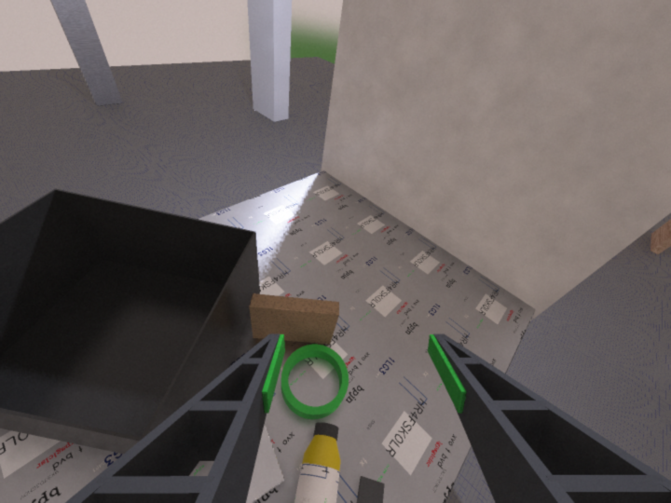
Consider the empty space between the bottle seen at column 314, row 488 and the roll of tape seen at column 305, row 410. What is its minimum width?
1.0cm
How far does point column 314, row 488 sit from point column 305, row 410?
8.2cm
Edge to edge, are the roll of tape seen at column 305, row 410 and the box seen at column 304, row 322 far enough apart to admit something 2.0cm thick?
nope
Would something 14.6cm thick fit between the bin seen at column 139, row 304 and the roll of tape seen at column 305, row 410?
nope
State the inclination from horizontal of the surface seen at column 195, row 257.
90°
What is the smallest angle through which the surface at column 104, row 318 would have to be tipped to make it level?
0°
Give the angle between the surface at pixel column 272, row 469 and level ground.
0°
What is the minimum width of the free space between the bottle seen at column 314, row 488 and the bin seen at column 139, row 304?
12.9cm
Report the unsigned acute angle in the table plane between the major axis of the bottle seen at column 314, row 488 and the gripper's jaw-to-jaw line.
81°
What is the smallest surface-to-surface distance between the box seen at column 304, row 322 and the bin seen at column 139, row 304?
1.5cm
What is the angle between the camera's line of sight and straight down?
45°
